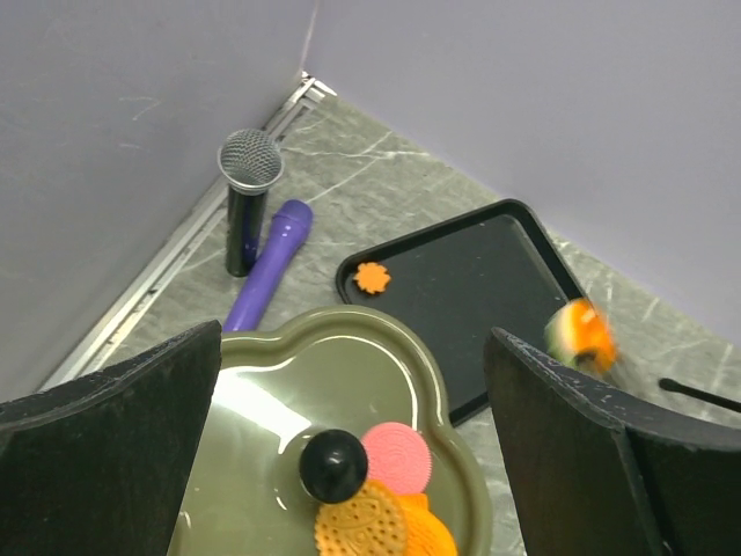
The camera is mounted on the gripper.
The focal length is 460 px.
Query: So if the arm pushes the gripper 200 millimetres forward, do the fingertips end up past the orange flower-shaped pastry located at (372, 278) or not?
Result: no
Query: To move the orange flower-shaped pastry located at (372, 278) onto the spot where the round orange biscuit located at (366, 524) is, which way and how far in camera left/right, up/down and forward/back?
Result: left by 5 millimetres, down by 124 millimetres, back by 353 millimetres
